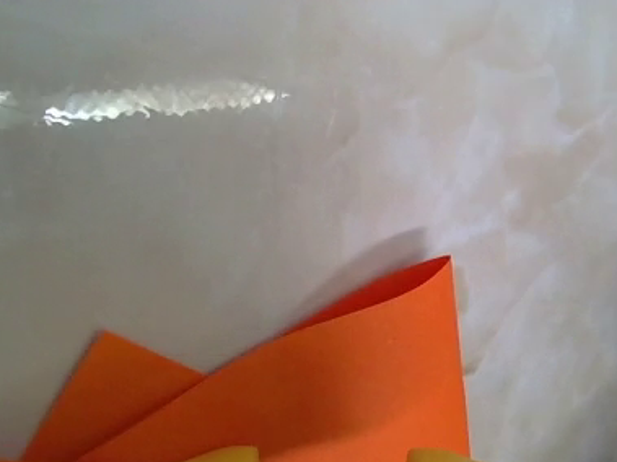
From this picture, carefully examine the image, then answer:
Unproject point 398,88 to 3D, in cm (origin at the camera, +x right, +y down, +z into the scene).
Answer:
(1.4, -2.2, 9.8)

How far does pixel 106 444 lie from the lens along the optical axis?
7.8cm

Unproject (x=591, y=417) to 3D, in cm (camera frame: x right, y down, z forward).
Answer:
(7.7, 5.1, 17.1)

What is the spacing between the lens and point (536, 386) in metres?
0.146

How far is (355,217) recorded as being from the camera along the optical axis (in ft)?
0.319

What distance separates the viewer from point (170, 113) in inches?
2.94

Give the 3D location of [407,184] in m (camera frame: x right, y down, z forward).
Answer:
(0.016, -0.007, 0.103)

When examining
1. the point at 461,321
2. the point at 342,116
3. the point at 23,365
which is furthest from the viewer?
the point at 461,321

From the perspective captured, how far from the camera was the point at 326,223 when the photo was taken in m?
0.094

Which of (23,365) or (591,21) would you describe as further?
(591,21)

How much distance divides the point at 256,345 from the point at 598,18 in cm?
10.0

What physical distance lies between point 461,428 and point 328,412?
0.130 ft

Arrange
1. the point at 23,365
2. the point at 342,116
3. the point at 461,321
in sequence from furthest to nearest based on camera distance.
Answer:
the point at 461,321 > the point at 342,116 > the point at 23,365

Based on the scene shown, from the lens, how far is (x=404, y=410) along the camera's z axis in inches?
4.35

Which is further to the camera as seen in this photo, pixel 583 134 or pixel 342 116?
pixel 583 134

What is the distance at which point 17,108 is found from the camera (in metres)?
0.064

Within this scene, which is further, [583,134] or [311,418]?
[583,134]

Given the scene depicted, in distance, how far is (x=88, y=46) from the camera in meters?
0.067

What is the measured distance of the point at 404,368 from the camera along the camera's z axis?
0.354ft

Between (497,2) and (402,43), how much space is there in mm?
25

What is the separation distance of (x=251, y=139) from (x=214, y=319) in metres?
0.024
